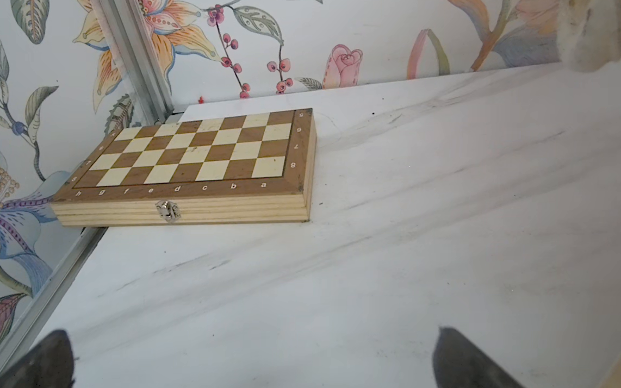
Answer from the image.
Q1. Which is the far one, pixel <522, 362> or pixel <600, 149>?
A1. Pixel <600, 149>, it's more distant.

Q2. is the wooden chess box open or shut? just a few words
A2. it's shut

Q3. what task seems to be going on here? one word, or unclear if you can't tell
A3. unclear

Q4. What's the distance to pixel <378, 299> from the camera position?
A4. 24.6 cm or so.

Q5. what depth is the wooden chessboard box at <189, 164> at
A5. Roughly 32.2 cm from the viewpoint.

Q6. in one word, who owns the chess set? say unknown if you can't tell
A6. unknown

